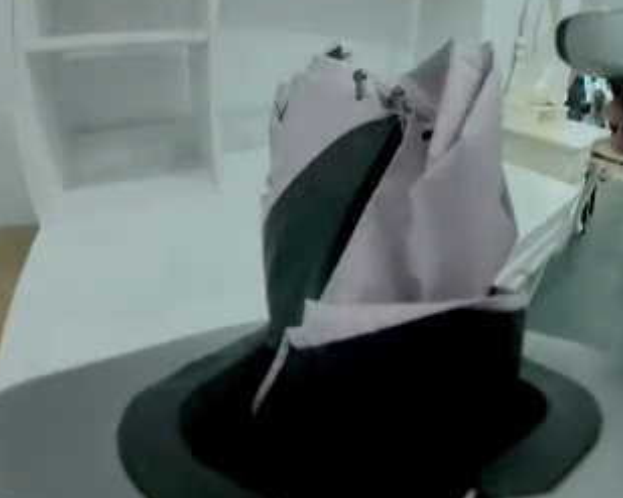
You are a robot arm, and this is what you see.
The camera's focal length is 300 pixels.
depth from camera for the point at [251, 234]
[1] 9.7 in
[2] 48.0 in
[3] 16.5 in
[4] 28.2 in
[3]
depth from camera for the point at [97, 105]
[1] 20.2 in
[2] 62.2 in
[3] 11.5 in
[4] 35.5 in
[1]
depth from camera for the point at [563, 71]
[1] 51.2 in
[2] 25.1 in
[1]
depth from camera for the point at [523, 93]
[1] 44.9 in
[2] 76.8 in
[1]
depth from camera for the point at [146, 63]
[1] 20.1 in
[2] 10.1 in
[1]
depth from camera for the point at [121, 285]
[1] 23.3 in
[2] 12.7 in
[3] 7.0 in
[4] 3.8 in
[2]
